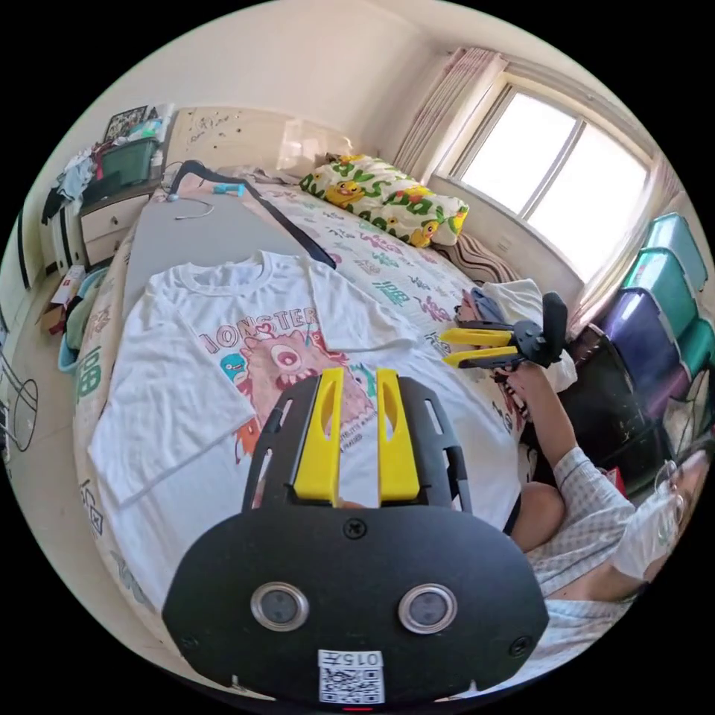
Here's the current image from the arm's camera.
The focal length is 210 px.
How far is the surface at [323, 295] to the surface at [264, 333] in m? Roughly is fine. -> 0.17 m
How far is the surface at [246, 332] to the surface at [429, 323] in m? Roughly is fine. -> 0.48 m
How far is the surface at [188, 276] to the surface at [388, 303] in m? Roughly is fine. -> 0.50 m
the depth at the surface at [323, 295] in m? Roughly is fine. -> 0.44 m
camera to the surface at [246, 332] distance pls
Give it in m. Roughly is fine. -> 0.31 m
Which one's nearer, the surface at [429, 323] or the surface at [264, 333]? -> The surface at [264, 333]
